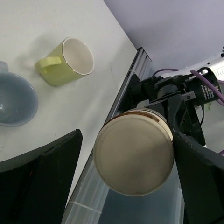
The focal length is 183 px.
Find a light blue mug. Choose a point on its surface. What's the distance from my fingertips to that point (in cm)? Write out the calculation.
Where the fingertips would meet: at (126, 134), depth ≈ 14.9 cm
Light blue mug: at (6, 100), depth ≈ 32.5 cm
Forward = object depth − fingertip depth = 32.5 − 14.9 = 17.6 cm
Right of the fingertips ≈ -22.3 cm
Down from the fingertips ≈ -4.1 cm
Total distance = √(forward² + right² + down²) = √(17.6² + (-22.3)² + (-4.1)²) = 28.7 cm
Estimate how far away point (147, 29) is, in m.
0.788
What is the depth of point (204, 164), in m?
0.086
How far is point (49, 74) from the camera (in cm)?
39.6
